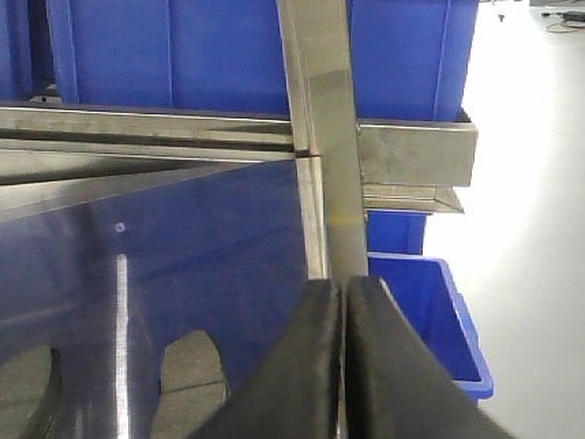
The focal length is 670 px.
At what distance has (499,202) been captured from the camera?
101.66 inches

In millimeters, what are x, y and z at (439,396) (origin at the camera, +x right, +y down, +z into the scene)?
(17, 21, 80)

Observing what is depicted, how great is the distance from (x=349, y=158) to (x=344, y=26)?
13.2cm

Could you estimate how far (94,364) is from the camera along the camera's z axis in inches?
15.78

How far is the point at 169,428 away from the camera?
0.343 meters

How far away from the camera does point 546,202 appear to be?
254.4 centimetres

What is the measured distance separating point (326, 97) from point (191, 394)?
355mm

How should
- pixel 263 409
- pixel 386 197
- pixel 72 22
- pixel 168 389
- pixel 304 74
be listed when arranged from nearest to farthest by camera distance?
pixel 263 409 → pixel 168 389 → pixel 304 74 → pixel 72 22 → pixel 386 197

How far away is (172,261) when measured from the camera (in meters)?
0.499

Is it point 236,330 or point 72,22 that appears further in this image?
point 72,22

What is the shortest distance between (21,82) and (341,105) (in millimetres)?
359

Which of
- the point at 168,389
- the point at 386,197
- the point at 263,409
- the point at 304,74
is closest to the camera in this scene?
the point at 263,409

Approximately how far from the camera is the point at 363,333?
0.329 feet

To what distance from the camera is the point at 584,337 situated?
1.833 m

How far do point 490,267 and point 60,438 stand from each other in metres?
1.986

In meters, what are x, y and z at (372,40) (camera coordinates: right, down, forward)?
(0.087, -0.196, 0.720)

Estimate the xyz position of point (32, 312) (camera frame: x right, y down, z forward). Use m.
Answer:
(-0.165, 0.059, 0.454)

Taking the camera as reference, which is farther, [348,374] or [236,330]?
[236,330]

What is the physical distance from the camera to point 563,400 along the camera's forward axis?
1.640 metres

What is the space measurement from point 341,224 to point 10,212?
30.9 cm

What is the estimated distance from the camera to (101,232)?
21.81 inches

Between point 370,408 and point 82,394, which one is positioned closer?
point 370,408

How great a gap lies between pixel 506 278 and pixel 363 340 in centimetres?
214.0
